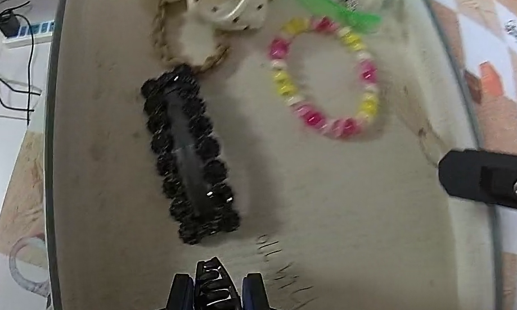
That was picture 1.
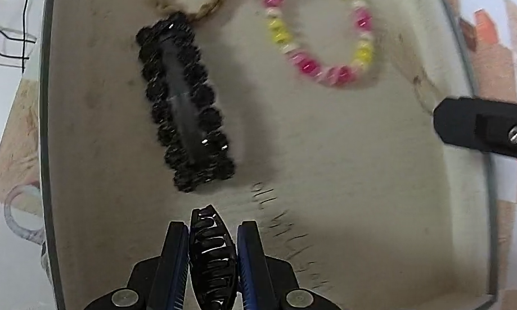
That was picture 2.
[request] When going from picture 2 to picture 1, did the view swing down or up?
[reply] up
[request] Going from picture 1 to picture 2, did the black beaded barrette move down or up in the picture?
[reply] up
